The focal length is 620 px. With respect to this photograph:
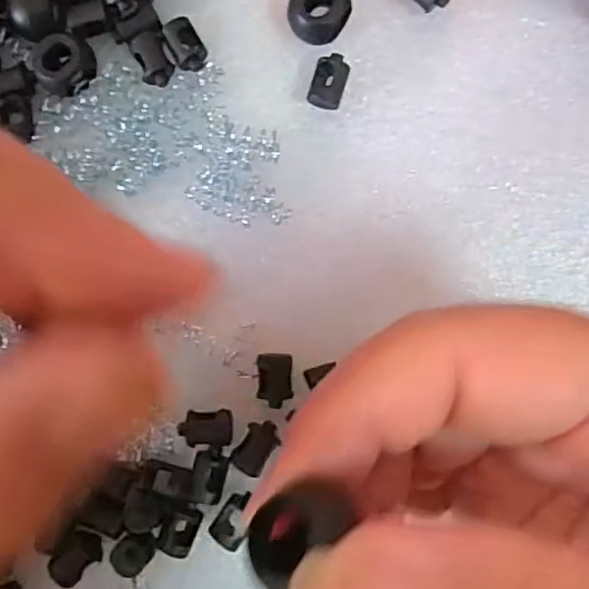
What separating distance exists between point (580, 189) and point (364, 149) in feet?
0.200

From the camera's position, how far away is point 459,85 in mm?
181

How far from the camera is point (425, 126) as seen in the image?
0.181 m

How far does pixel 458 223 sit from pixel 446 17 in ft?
0.201

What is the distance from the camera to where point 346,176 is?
0.180m

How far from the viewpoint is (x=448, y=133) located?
0.180 m

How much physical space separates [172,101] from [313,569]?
0.456 ft

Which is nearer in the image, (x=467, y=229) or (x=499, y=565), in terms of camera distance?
(x=499, y=565)

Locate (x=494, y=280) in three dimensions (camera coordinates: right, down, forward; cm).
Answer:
(5.5, -0.4, 17.5)

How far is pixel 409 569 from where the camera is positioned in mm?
83

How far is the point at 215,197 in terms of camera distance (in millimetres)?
177

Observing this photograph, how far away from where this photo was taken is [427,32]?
18.3 centimetres

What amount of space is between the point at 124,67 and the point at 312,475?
5.35 inches

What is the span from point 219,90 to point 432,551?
0.456 feet

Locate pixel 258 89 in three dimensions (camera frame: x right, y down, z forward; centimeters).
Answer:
(-1.1, -6.0, 18.0)

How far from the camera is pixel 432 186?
0.585ft

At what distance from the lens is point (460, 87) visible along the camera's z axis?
181 mm

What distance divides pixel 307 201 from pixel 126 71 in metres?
0.066

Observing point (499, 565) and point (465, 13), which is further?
point (465, 13)

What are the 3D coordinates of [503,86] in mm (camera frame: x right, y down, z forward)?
(60, -60, 180)

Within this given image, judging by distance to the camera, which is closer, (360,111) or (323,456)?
(323,456)
